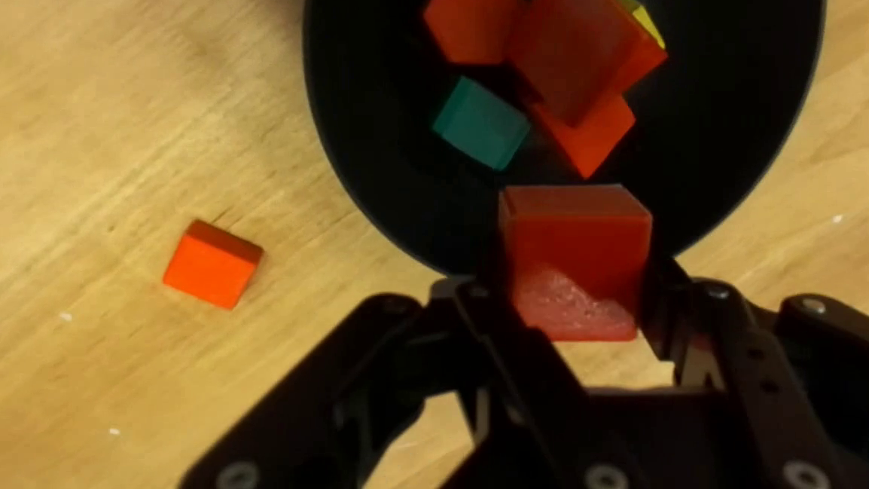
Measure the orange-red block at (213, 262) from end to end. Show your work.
Actual size ≈ 3.2 cm
Opposite edges: (198, 298), (227, 232)
Size in pixels = √((227 − 198)² + (298 − 232)²) = 72 px
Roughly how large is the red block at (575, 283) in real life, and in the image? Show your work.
Actual size ≈ 4.4 cm
Opposite edges: (575, 185), (575, 340)
Size in pixels = 340 − 185 = 155 px
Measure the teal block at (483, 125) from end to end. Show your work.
Actual size ≈ 3.3 cm
Opposite edges: (446, 102), (518, 148)
Size in pixels = √((518 − 446)² + (148 − 102)²) = 85 px
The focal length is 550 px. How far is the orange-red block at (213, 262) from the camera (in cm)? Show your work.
Distance from the camera = focal length × actual size / size in pixels = 550 × 3.2 / 72 = 24.4 cm
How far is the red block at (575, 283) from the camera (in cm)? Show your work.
Distance from the camera = focal length × actual size / size in pixels = 550 × 4.4 / 155 = 15.6 cm
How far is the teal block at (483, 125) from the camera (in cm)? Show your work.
Distance from the camera = focal length × actual size / size in pixels = 550 × 3.3 / 85 = 21.4 cm
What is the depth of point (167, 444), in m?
0.303
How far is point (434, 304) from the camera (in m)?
0.128
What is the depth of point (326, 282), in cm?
27.3
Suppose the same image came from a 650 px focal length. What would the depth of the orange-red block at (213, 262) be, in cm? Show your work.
Distance from the camera = focal length × actual size / size in pixels = 650 × 3.2 / 72 = 28.9 cm
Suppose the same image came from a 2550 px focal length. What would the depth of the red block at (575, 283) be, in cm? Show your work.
Distance from the camera = focal length × actual size / size in pixels = 2550 × 4.4 / 155 = 72.4 cm
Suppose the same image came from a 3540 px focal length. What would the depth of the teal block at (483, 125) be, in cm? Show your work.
Distance from the camera = focal length × actual size / size in pixels = 3540 × 3.3 / 85 = 137.4 cm
